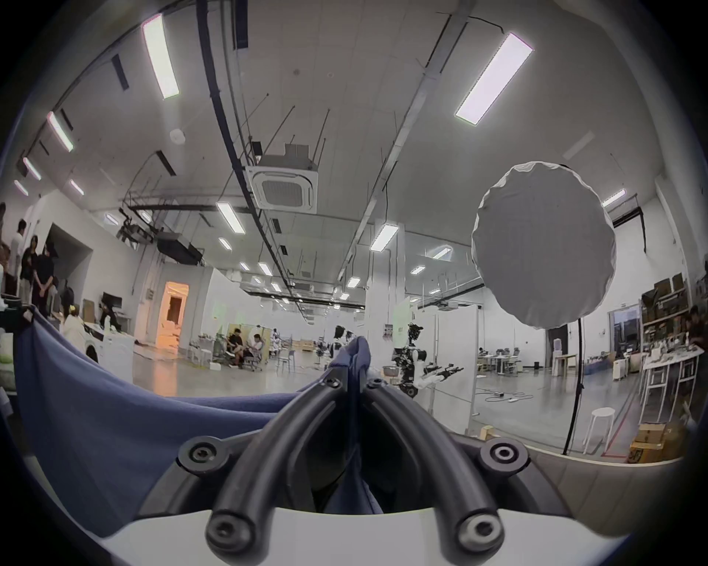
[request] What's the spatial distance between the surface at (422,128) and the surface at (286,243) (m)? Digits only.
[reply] 6.70
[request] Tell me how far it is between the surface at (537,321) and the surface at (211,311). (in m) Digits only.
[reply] 7.91
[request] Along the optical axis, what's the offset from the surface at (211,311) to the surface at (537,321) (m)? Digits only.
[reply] -5.28
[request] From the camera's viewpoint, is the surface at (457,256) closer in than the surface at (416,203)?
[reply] No.
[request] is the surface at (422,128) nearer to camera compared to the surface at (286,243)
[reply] Yes.
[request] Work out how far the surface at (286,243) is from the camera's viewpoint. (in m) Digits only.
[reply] 8.40
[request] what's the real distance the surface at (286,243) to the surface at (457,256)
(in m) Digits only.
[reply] 7.24
